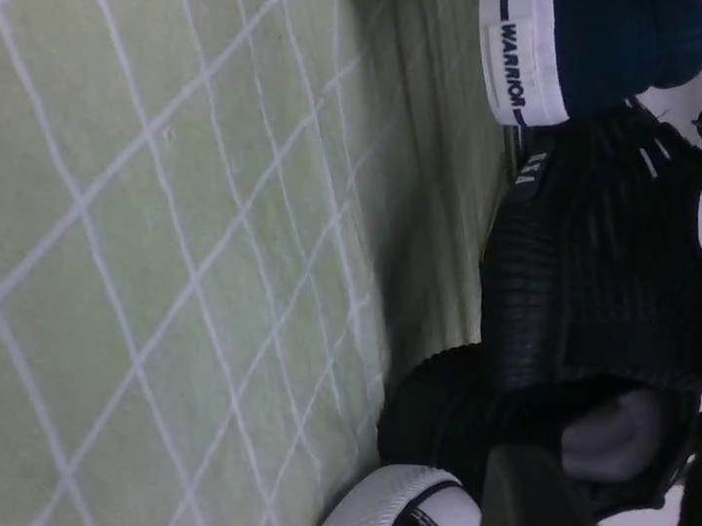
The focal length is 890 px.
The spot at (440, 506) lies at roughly 37.1 centimeters from the camera.
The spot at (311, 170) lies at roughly 35.4 centimeters from the camera.
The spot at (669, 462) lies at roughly 44.1 centimeters from the camera.
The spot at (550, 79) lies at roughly 33.7 centimeters from the camera.
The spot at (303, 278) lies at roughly 34.4 centimeters from the camera.
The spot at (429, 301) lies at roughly 55.4 centimeters from the camera.
